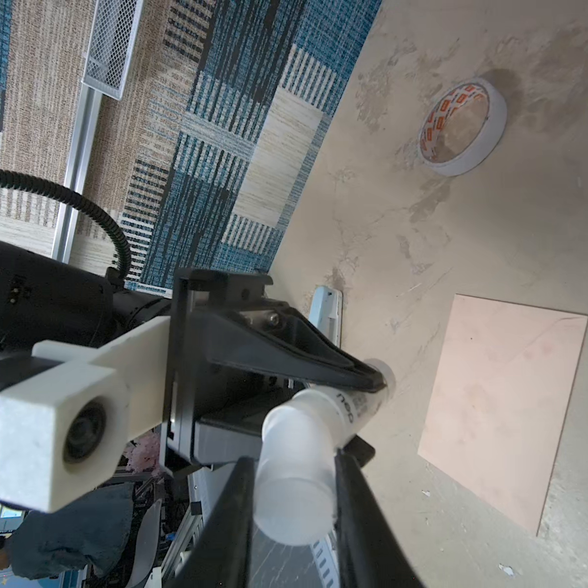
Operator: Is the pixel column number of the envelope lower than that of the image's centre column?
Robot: no
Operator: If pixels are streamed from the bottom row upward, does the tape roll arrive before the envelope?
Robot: no
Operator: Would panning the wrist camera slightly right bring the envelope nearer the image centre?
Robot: yes
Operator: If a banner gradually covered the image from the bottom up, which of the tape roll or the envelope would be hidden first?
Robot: the envelope
